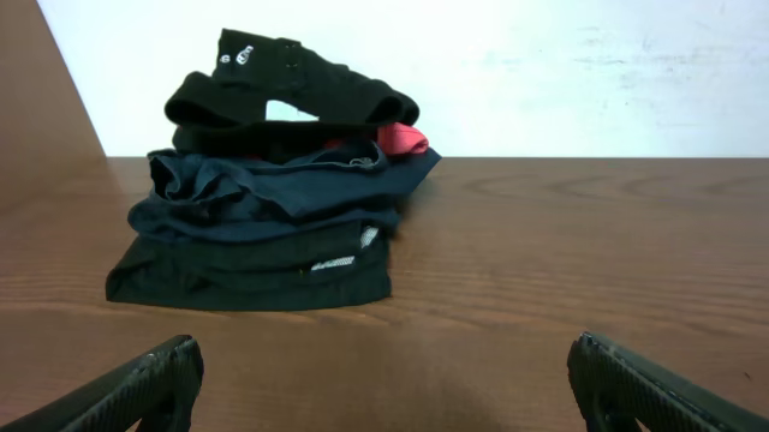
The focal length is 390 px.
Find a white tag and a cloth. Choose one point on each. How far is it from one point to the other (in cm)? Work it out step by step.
White tag: at (281, 113), depth: about 35.0 cm
Cloth: at (268, 275), depth: about 35.4 cm
Difference in the image plane: about 14.7 cm
Depth difference = 35.4 - 35.0 = 0.4 cm
Distance = sqrt(difference in the image plane^2 + depth difference^2) = sqrt(14.7^2 + 0.4^2) = 14.7 cm
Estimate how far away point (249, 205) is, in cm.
34.6
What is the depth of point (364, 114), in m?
0.352
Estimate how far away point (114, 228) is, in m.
0.465
